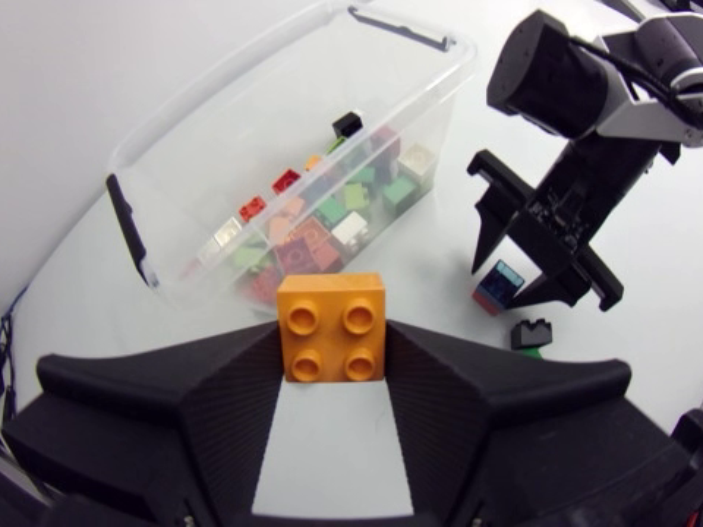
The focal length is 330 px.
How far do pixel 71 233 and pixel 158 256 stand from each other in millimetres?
494

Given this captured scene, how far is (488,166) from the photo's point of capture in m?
0.23

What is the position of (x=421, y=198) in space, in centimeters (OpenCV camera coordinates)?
(7.7, -7.1, 35.5)

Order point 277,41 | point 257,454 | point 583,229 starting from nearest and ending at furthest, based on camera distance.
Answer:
1. point 257,454
2. point 583,229
3. point 277,41

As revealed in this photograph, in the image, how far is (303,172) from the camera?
1.332 ft

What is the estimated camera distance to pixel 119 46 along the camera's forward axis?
332 mm

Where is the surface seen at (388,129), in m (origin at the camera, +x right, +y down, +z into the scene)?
(0.023, -0.079, 0.184)

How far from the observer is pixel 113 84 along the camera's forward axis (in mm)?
370

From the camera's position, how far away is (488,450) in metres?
0.05

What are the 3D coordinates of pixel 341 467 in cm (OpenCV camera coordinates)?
(-0.6, 19.1, 26.8)

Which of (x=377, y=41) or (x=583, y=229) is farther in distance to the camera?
(x=377, y=41)

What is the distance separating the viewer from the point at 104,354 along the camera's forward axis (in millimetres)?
353

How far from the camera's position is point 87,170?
433 mm

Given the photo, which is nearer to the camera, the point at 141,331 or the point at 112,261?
the point at 141,331

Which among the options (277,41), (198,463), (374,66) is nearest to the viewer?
(198,463)

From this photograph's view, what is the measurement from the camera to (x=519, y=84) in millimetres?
131

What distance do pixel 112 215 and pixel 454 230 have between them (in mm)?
523

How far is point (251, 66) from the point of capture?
0.27 metres

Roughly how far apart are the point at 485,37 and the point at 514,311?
47.6 cm

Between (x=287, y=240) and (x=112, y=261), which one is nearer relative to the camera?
(x=287, y=240)

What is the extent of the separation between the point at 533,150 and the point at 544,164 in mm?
25

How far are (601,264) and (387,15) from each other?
0.28 metres

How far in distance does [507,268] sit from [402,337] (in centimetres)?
22.1
